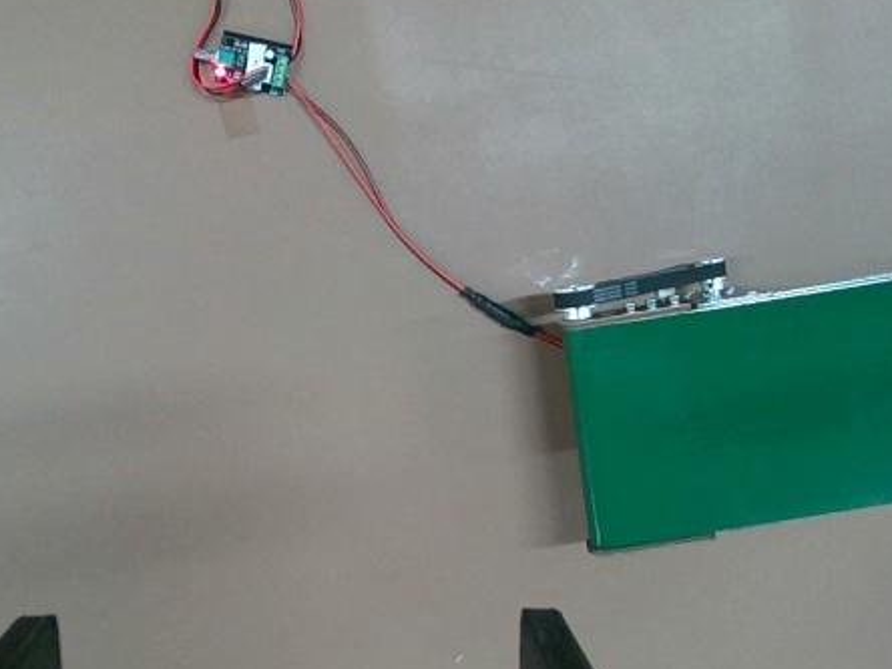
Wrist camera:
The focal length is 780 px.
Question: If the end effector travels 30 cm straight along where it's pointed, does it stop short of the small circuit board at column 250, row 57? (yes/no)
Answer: yes

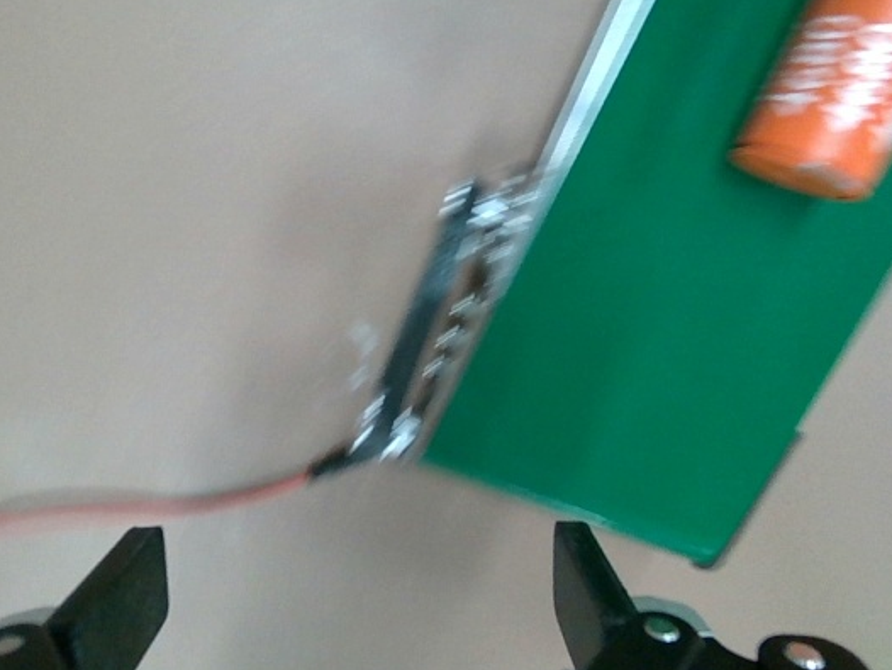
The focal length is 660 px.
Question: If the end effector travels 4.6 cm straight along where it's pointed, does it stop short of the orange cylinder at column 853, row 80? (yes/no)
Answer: yes

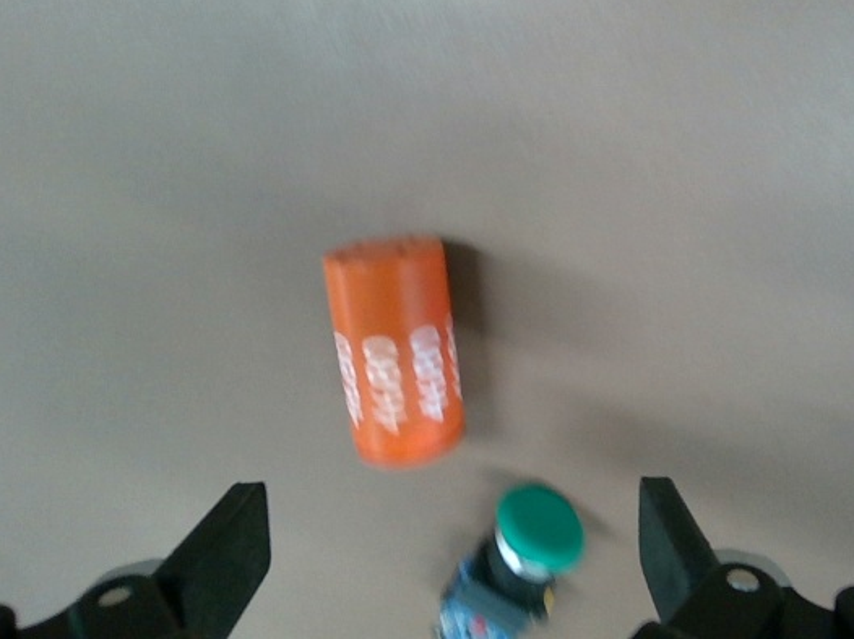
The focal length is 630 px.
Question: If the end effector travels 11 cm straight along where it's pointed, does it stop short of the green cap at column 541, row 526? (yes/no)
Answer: no

